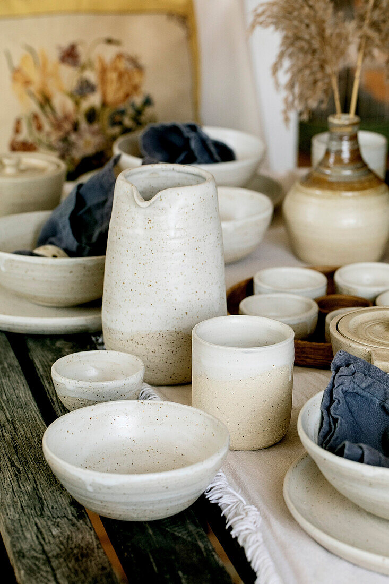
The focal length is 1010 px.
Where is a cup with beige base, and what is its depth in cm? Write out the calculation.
Position in the image: (244, 377)
Edge pixels: (230, 316), (261, 448)
Span in the image = sqrt((261 - 230)^2 + (448 - 316)^2) = 136 px
True span ≈ 11.4 cm
Depth = focal length * true span / span in the image = 1010 * 11.4 / 136 = 84.7 cm
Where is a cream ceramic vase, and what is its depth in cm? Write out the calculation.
Position in the image: (163, 266)
Edge pixels: (154, 383), (170, 164)
Span in the image = sqrt((170 - 154)^2 + (383 - 164)^2) = 220 px
True span ≈ 20.1 cm
Depth = focal length * true span / span in the image = 1010 * 20.1 / 220 = 92.3 cm
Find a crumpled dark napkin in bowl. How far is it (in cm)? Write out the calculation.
Position in the image: (82, 217)
Edge pixels: (35, 255), (120, 155)
Span in the image = sqrt((120 - 35)^2 + (255 - 155)^2) = 131 px
True span ≈ 15.1 cm
Depth = focal length * true span / span in the image = 1010 * 15.1 / 131 = 116.4 cm
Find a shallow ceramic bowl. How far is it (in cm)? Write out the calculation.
Position in the image: (135, 456)
Edge pixels: (44, 456), (225, 456)
Span in the image = 225 - 44 = 181 px
True span ≈ 14.4 cm
Depth = focal length * true span / span in the image = 1010 * 14.4 / 181 = 80.4 cm
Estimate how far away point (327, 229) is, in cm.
123.9
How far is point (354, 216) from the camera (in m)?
1.224
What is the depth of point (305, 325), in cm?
100.7
